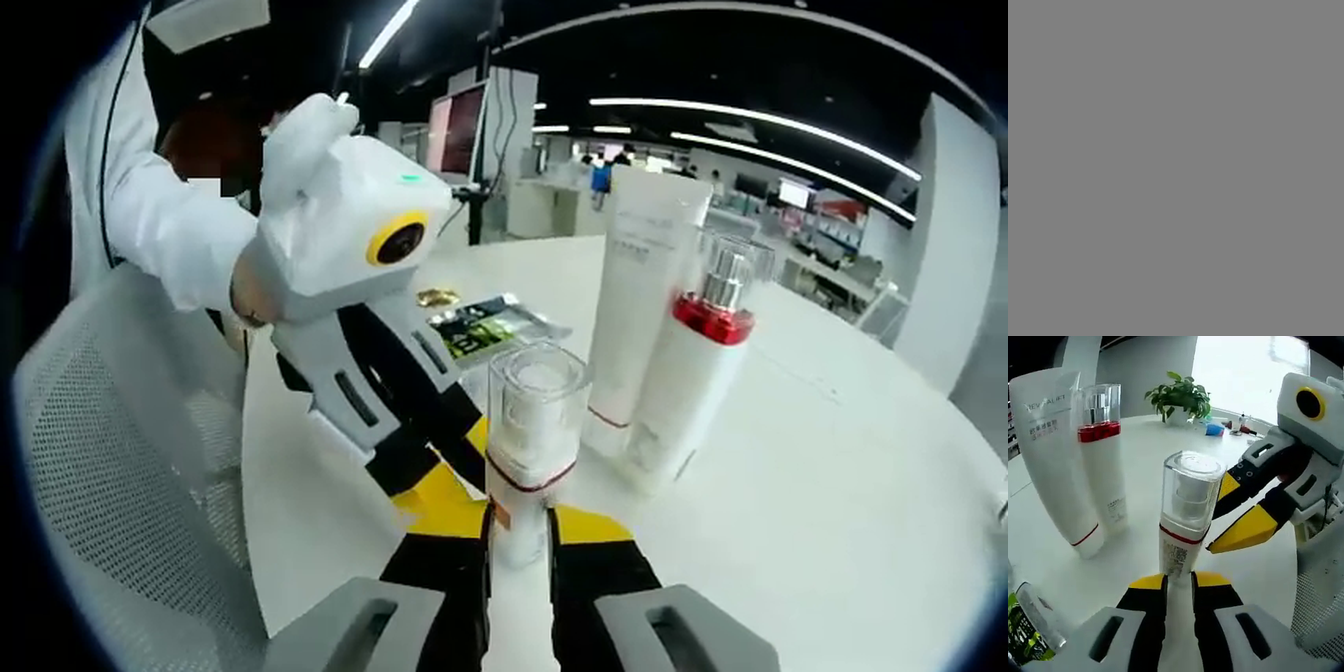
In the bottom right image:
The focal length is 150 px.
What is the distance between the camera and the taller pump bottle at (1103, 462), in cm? 11.6 cm
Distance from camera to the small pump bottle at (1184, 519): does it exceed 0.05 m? Yes
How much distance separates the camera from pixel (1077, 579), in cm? 12.0 cm
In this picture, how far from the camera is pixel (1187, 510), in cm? 6.9 cm
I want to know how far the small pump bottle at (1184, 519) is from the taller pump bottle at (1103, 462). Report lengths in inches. 3.6 in
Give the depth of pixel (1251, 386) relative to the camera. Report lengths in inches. 56.7 in
